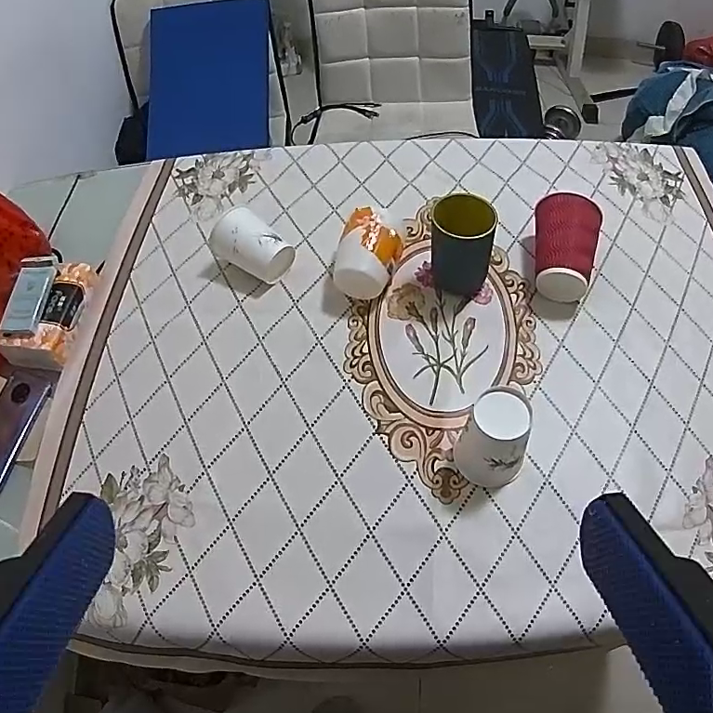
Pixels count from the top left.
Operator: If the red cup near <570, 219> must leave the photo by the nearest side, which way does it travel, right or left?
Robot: Right
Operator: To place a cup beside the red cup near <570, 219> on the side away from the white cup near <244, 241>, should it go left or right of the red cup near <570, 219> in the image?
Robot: Right
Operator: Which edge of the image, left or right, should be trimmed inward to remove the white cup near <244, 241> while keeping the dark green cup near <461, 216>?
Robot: Left
